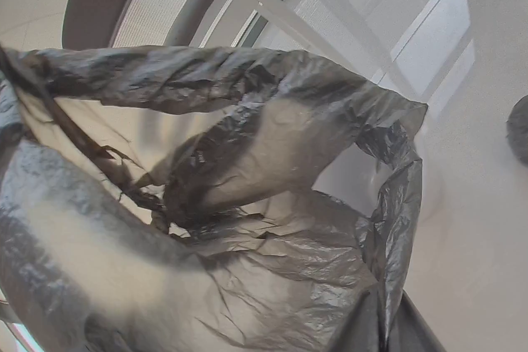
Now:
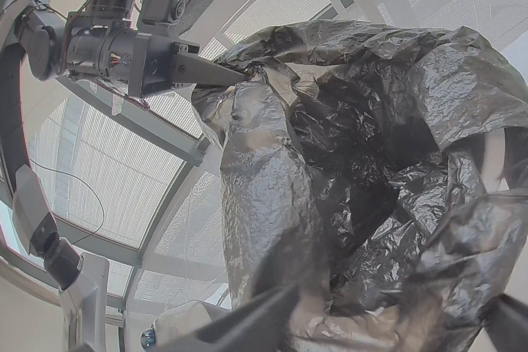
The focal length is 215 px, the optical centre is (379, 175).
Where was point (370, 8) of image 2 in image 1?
[314, 37]
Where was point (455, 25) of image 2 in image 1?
[385, 10]
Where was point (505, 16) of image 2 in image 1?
out of view
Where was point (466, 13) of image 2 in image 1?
out of view
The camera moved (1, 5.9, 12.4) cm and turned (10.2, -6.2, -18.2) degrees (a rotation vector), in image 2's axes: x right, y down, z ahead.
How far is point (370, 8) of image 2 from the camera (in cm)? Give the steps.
Same point in image 1: (314, 37)
Lens distortion: too large to triangulate
Depth ≈ 31.3 cm
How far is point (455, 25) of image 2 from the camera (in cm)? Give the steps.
Same point in image 1: (385, 10)
Lens distortion: too large to triangulate
Depth ≈ 53.4 cm
